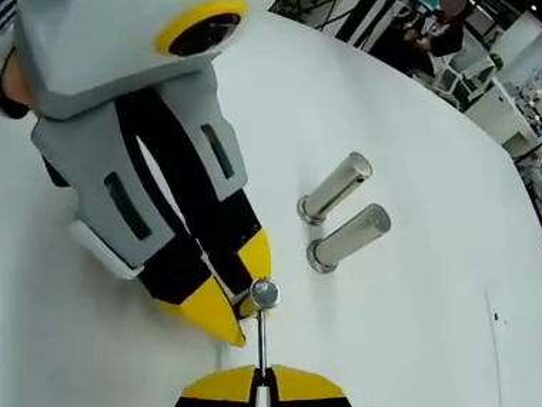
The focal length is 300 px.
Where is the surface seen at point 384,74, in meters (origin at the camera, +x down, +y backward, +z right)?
(-0.233, -0.482, 0.205)

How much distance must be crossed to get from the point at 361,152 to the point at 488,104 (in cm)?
328.9

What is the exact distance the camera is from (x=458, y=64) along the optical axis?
1.891 m

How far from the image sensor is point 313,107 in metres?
0.315

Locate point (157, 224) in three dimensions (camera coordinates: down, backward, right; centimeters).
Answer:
(0.8, -10.7, -4.2)

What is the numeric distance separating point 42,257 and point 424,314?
0.985ft

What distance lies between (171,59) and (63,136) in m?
0.044

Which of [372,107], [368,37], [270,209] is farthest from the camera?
[368,37]

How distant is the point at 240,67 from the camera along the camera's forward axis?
0.301 meters

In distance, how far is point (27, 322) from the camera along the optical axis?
0.373ft

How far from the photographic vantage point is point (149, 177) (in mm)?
110

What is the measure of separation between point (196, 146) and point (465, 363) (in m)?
0.321

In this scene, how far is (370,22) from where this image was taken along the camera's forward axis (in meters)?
1.511

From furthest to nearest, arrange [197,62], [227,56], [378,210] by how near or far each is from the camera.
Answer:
[227,56], [378,210], [197,62]

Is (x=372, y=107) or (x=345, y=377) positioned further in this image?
(x=372, y=107)

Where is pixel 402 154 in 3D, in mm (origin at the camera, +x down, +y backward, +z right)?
(-64, -354, 167)

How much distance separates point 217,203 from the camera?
132 millimetres

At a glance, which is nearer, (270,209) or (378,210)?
(378,210)

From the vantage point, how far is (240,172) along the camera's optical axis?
0.463 ft

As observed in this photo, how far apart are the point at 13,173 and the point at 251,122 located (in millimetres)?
198

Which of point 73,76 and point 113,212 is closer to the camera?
point 73,76

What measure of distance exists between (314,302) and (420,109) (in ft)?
1.443

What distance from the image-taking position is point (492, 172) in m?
0.550
